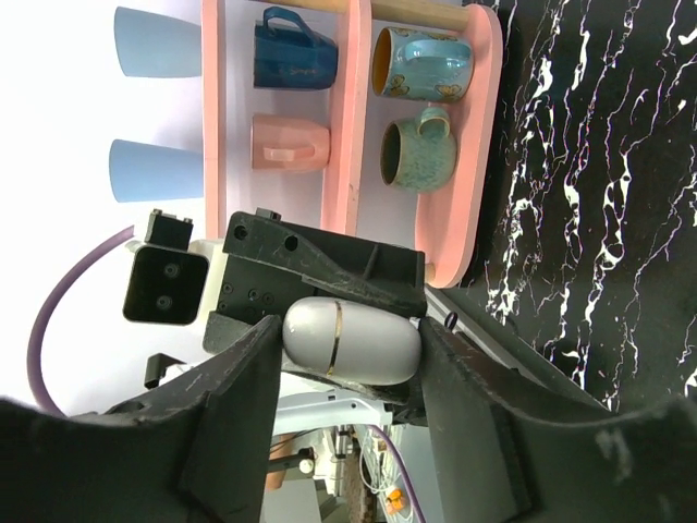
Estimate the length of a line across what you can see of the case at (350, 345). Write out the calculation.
Actual size ~ 2.4 cm
Endpoints: (344, 381), (358, 304)
Apparent size = sqrt((358 - 344)**2 + (381 - 304)**2) = 78 px
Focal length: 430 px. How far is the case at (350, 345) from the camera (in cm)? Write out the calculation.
Depth = focal length * actual size / apparent size = 430 * 2.4 / 78 = 13.2 cm
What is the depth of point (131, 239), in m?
0.247
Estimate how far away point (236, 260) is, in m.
0.224
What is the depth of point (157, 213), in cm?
23.0
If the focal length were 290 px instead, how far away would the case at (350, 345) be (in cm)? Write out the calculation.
Depth = focal length * actual size / apparent size = 290 * 2.4 / 78 = 8.9 cm
